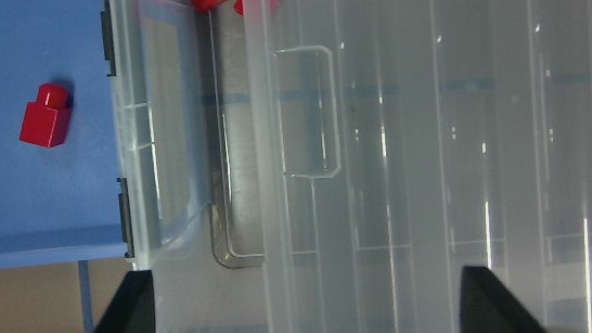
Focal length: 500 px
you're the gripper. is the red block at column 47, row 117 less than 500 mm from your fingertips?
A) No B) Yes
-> B
